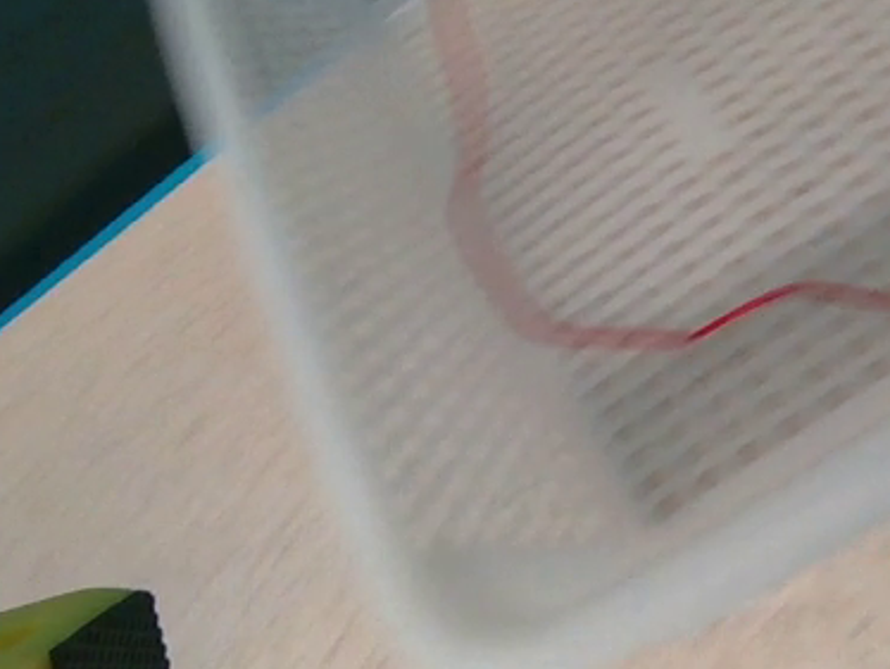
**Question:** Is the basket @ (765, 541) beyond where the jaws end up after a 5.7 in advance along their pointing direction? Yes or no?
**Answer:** no

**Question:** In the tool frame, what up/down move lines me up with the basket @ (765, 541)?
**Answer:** 5.8 cm down

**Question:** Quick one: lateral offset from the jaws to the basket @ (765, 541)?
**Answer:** 3.7 cm to the right

